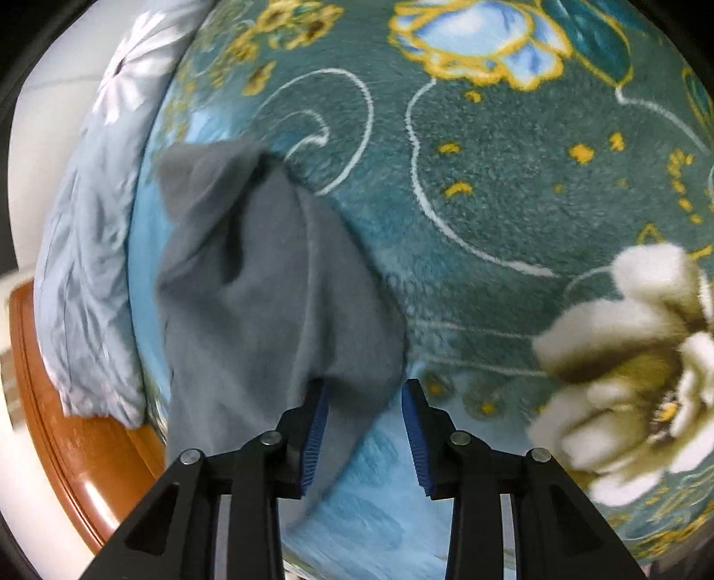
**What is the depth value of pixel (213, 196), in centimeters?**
13.3 centimeters from the camera.

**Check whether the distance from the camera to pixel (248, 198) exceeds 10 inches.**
no

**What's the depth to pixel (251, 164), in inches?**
5.3 inches.

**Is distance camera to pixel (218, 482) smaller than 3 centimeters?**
no

